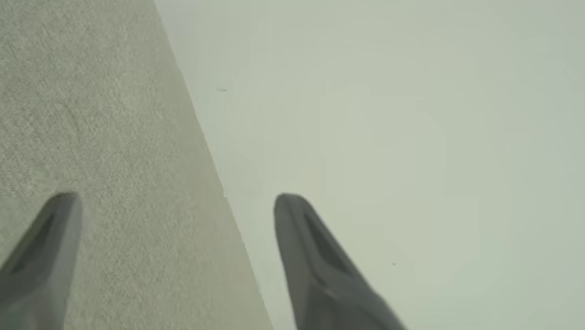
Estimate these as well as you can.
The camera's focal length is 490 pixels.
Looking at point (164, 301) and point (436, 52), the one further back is point (436, 52).
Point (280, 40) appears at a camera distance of sixty-four centimetres.
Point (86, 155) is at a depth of twenty-two centimetres.
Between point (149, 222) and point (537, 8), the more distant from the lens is point (537, 8).
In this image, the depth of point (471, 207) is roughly eighty-three centimetres.
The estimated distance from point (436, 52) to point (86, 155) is fifty-five centimetres.
